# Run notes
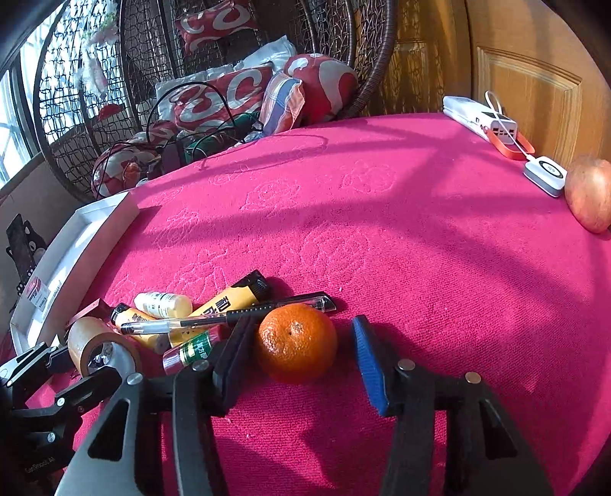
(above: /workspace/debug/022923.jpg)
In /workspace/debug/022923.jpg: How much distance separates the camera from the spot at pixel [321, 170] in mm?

247

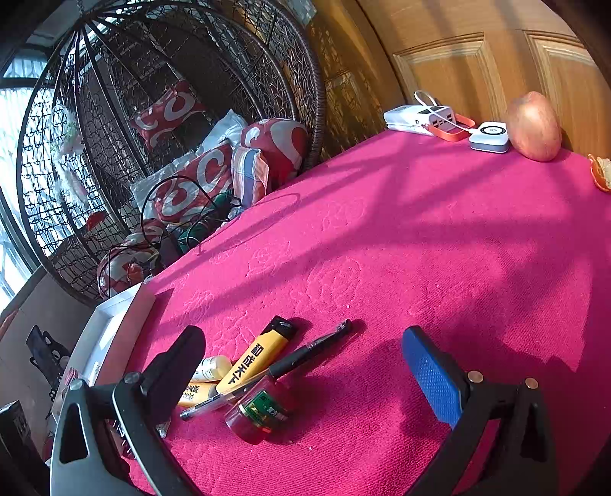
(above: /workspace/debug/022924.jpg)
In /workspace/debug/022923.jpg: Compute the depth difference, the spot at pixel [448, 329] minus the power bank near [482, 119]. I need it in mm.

-120

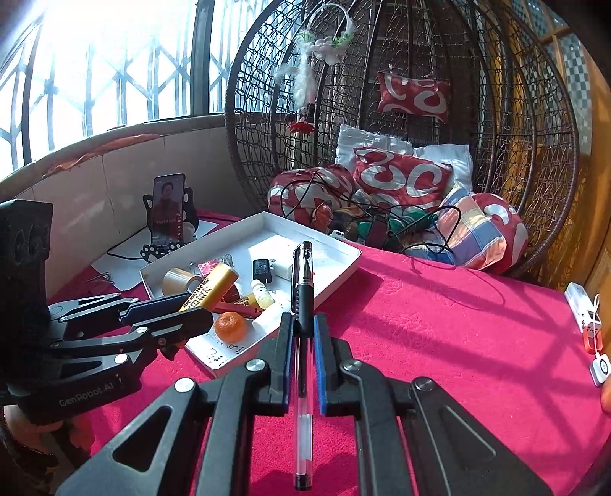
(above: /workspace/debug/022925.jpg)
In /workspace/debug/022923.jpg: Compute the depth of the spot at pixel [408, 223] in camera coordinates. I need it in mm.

169

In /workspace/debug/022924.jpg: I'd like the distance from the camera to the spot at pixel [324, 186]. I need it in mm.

352

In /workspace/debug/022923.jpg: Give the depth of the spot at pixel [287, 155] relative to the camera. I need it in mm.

295

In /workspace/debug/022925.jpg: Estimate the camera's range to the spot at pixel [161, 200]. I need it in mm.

405

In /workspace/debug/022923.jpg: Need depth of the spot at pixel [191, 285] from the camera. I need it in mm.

175

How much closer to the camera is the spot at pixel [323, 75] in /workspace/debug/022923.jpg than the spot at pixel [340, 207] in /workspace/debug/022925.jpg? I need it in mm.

337

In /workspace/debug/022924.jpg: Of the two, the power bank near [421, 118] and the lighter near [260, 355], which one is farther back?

power bank

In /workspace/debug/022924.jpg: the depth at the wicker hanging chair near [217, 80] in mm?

705

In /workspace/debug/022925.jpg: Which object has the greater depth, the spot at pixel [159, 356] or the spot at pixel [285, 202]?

spot at pixel [285, 202]

